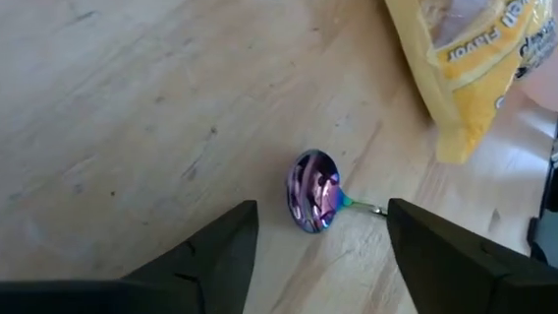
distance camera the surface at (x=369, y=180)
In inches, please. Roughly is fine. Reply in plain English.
The camera sees the surface at (x=369, y=180) at a depth of 6 inches.
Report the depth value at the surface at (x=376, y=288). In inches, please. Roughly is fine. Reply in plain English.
The distance between the lens and the surface at (x=376, y=288) is 6 inches.
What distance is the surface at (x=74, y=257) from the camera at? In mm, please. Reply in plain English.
The depth of the surface at (x=74, y=257) is 79 millimeters.
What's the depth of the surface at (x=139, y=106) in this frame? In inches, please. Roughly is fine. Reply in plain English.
The surface at (x=139, y=106) appears at a camera distance of 4 inches.
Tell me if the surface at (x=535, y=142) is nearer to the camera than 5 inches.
no
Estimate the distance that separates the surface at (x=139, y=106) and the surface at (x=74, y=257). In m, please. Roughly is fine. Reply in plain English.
The vector from the surface at (x=139, y=106) to the surface at (x=74, y=257) has a length of 0.04 meters.
